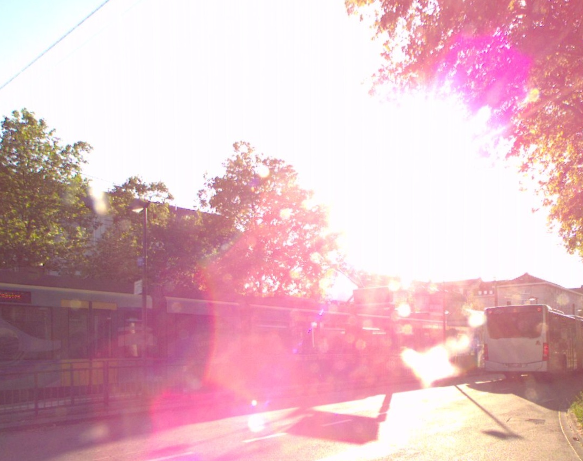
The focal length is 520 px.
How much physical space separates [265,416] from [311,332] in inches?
383

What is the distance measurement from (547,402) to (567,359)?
1087 cm

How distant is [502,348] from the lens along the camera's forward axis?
20026 millimetres

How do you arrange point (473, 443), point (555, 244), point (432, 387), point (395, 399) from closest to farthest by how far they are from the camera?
point (473, 443), point (395, 399), point (432, 387), point (555, 244)

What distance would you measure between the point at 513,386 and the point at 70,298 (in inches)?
585

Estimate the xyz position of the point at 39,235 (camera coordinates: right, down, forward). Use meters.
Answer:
(-14.15, 0.38, 30.18)

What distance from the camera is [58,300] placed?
1269 cm

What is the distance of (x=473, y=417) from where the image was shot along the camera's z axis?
33.0 ft

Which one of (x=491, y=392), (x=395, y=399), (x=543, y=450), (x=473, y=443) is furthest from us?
(x=491, y=392)

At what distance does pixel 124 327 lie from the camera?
13.9 metres

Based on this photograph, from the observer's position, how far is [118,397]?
1224cm

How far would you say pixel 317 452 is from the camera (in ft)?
22.7

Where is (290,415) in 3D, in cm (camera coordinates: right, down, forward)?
(0, 378, 1036)

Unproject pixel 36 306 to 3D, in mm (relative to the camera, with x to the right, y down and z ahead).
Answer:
(-5922, 1766, 12141)

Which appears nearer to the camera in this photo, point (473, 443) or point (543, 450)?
point (543, 450)

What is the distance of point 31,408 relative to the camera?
1047 cm

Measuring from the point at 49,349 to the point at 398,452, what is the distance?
914 cm

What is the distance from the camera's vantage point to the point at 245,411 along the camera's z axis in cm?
1094

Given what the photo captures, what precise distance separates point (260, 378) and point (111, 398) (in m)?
3.87

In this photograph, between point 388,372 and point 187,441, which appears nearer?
point 187,441

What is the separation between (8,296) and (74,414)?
370cm

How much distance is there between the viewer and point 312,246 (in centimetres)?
4199

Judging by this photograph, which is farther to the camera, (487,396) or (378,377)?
(378,377)
